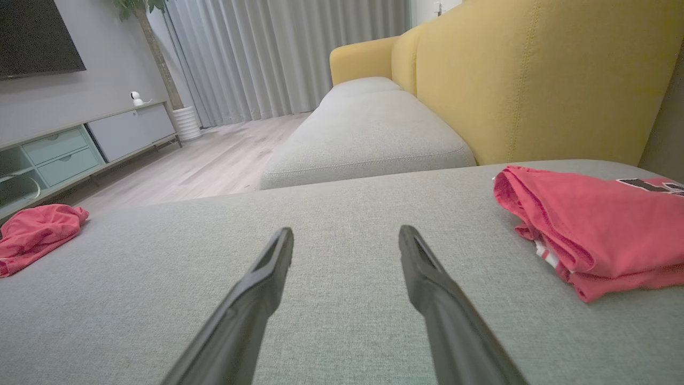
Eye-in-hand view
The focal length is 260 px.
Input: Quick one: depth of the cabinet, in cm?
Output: 185.9
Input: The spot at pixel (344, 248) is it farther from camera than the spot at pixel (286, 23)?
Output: no
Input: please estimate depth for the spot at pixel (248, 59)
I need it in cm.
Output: 335.3
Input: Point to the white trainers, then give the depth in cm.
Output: not in the image
